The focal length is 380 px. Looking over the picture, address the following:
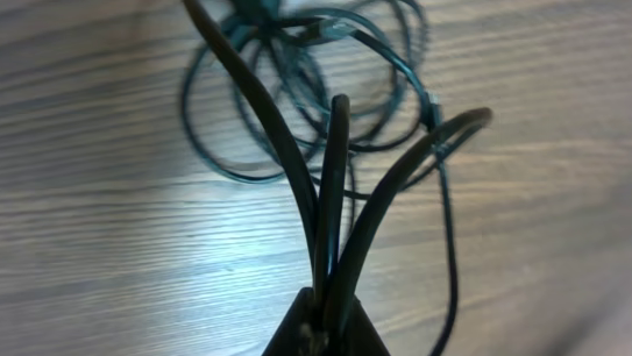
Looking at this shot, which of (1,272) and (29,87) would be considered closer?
(29,87)

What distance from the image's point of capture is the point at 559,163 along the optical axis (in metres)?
0.328

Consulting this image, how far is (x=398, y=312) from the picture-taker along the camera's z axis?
358 millimetres

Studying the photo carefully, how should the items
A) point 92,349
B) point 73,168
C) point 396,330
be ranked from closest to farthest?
point 73,168, point 92,349, point 396,330

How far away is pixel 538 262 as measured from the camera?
37.8 centimetres

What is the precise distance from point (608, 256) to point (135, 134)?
0.481 m

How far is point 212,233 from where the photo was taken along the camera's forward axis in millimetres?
276

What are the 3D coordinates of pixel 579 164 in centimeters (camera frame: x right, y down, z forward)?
(24.3, -1.2, 33.4)

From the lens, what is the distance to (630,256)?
1.356 ft

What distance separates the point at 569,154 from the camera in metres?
0.326

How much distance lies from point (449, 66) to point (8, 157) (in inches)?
11.20

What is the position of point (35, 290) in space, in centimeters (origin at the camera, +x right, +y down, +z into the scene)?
(-18.9, 7.6, 26.3)

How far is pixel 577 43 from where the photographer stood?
0.281 m

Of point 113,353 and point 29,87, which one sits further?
point 113,353

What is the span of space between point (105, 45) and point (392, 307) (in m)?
0.306

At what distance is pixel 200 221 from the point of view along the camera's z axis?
27.1 centimetres

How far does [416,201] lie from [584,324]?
0.330 metres

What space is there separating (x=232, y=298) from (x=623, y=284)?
1.495 ft

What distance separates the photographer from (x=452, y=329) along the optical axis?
15.33 inches

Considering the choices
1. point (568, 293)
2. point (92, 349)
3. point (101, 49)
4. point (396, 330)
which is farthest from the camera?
point (568, 293)

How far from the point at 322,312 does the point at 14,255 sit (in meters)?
0.261

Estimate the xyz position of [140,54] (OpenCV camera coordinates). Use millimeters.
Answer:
(-100, -70, 218)
